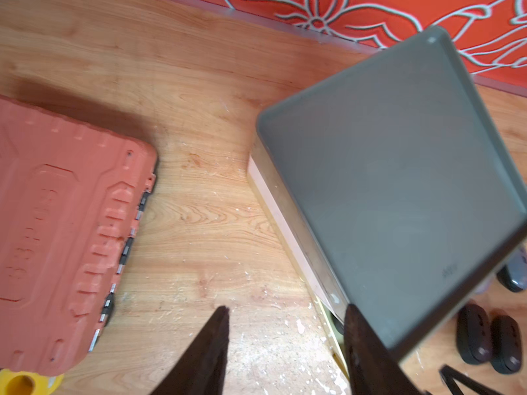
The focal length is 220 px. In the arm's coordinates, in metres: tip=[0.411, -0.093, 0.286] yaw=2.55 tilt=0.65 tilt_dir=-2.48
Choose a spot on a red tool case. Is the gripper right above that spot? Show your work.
Red tool case: pixel (62, 178)
Where the gripper would land: (247, 250)
Offset right in the image ≈ -0.221 m
Offset up in the image ≈ 0.088 m
Image right, in the arm's axes = (cos(yaw), sin(yaw)) = (cos(2.55), sin(2.55)) = (-0.830, 0.558)
Image up, in the arm's axes = (-sin(yaw), cos(yaw)) = (-0.558, -0.830)
Move = offset right × image right + offset up × image up = -0.221 × (-0.830, 0.558) + 0.088 × (-0.558, -0.830) = (0.134, -0.196) m
Target = tip + move = (0.411, -0.093) + (0.134, -0.196) = (0.545, -0.289) m
Length of the move = √(0.134² + (-0.196)²) = 0.237 m
Lined up (within 0.02 m)? 0.237 ≥ 0.02, so no
